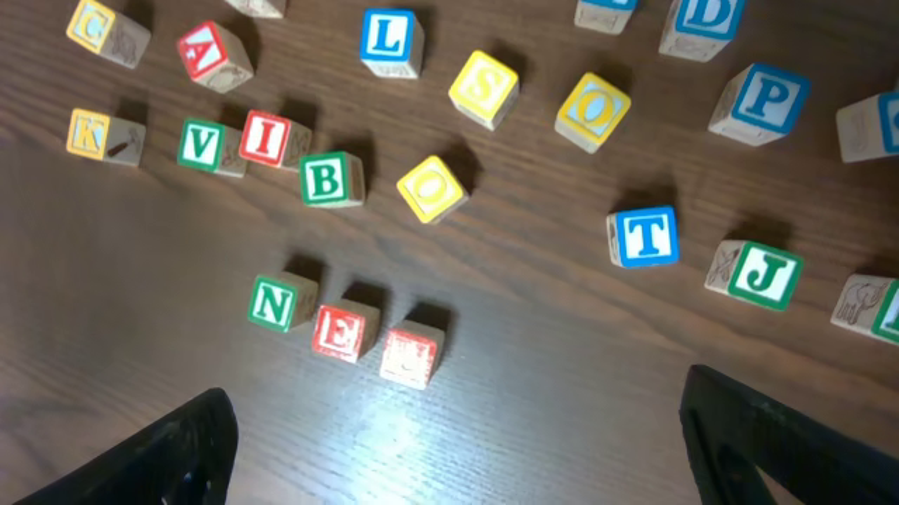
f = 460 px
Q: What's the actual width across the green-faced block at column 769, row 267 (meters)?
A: approximately 0.030 m
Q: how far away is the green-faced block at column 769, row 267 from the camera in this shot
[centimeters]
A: approximately 23.4 cm
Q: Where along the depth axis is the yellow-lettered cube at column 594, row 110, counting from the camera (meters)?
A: approximately 0.246 m
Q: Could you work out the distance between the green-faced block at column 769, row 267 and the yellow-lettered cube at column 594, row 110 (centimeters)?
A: approximately 12.2 cm
